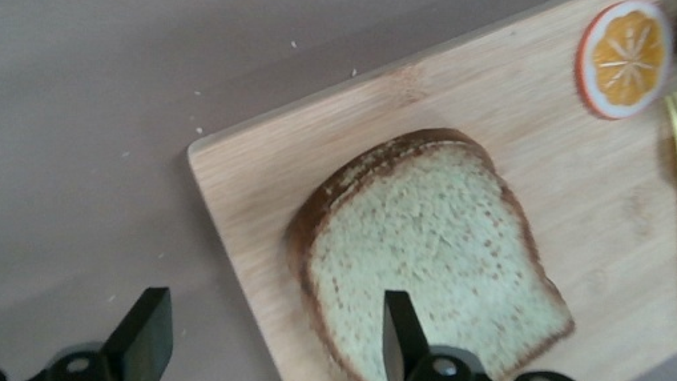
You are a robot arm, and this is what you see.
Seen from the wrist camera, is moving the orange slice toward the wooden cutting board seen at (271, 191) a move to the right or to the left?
Left
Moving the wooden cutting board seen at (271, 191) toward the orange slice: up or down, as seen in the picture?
Up
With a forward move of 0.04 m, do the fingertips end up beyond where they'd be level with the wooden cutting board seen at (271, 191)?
No
